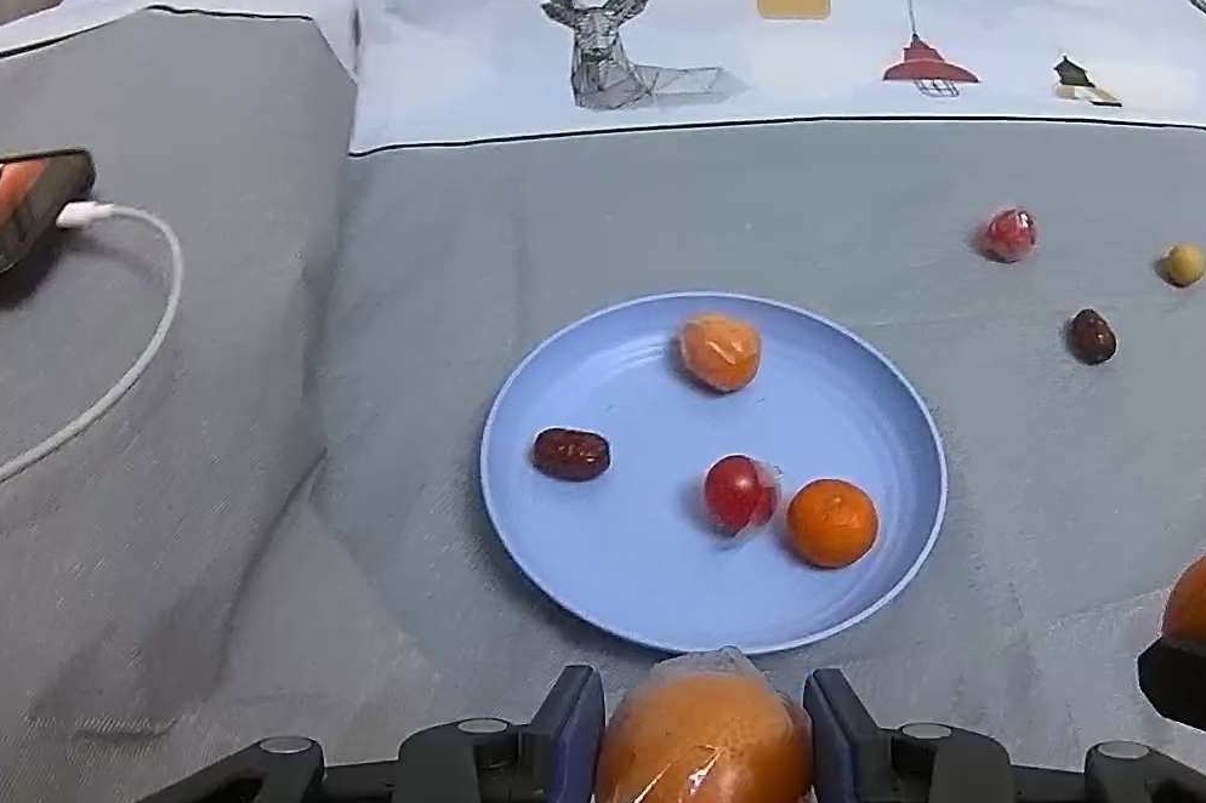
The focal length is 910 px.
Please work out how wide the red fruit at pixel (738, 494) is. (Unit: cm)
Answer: Somewhere near 3.0 centimeters.
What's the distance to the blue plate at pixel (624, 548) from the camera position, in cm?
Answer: 36.5 centimeters, roughly.
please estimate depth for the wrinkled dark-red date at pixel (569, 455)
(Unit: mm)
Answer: The depth is 377 millimeters.
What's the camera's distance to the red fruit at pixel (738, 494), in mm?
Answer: 358 millimeters or so.
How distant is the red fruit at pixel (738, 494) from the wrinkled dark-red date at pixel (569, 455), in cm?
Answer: They're about 7.4 centimeters apart.
